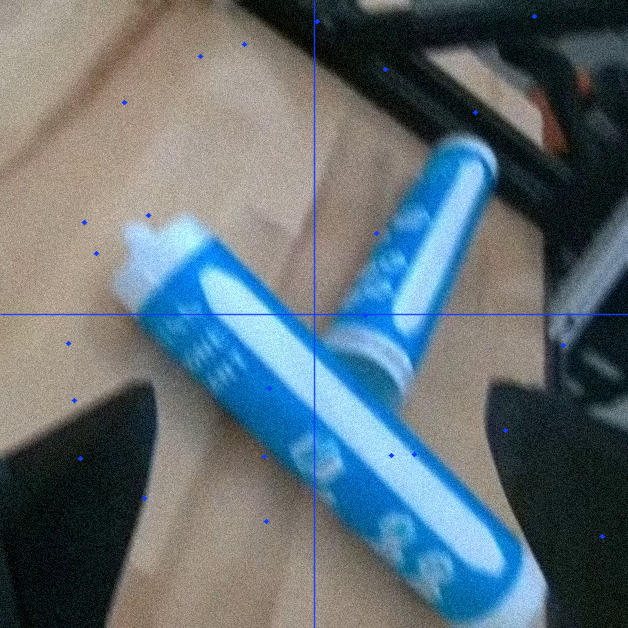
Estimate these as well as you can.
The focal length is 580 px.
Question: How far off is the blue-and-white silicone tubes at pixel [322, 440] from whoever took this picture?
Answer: 0.227 m.

